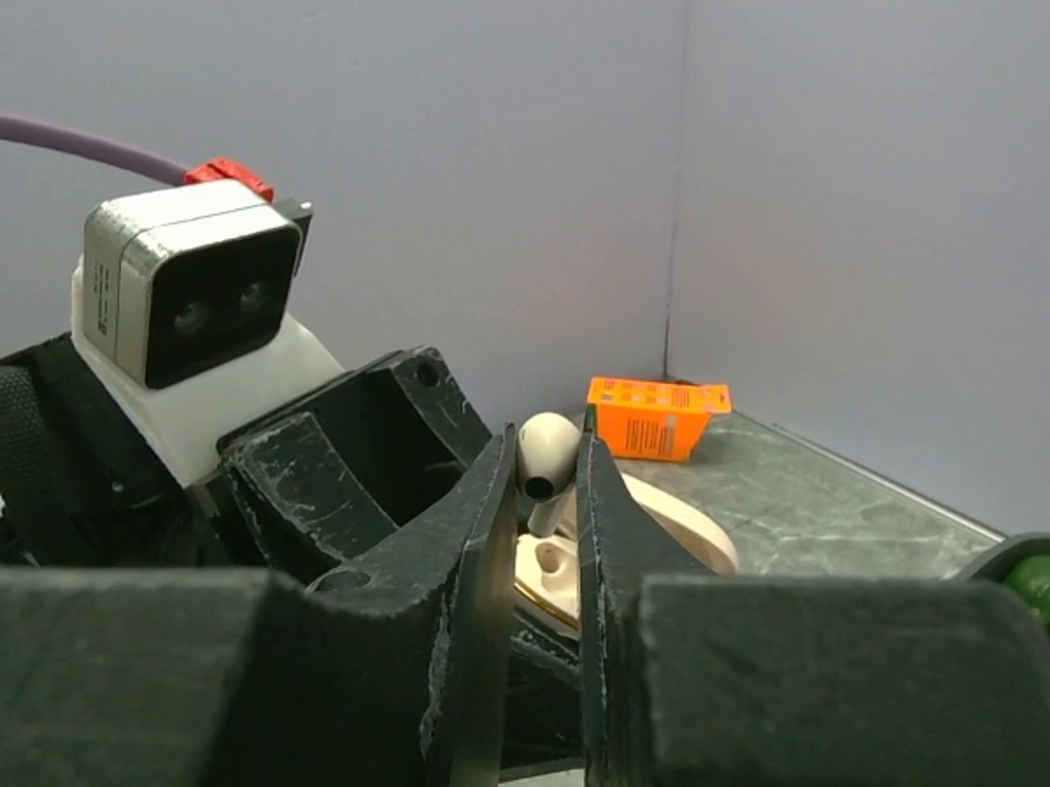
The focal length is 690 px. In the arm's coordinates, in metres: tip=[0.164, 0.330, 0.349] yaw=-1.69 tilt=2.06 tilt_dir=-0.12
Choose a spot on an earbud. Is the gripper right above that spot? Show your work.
Earbud: pixel (547, 437)
Going straight down, the gripper lands at: (552, 601)
Error right in the picture ≈ 0.000 m
Error up in the picture ≈ -0.010 m (as if seen from straight overhead; perspective puts the point's pixel above the landing spot)
Picture right, in the arm's axes = (cos(yaw), sin(yaw)) = (cos(-1.69), sin(-1.69)) = (-0.119, -0.993)
Picture up, in the arm's axes = (-sin(yaw), cos(yaw)) = (0.993, -0.119)
Move = error right × picture right + error up × picture up = 0.000 × (-0.119, -0.993) + (-0.010) × (0.993, -0.119) = (-0.010, 0.001) m
Goal = tip + move = (0.164, 0.330) + (-0.010, 0.001) = (0.154, 0.331) m
Length of the move = √((-0.010)² + 0.001²) = 0.010 m
Lined up (within 0.02 m)? 0.010 < 0.02, so yes
